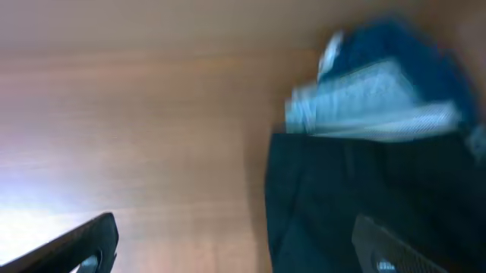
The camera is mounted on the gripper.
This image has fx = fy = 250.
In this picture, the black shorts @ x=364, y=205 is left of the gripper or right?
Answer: right
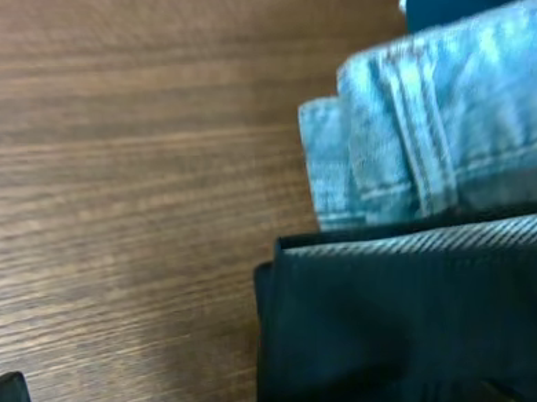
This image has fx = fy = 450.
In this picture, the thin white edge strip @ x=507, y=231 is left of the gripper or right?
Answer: right
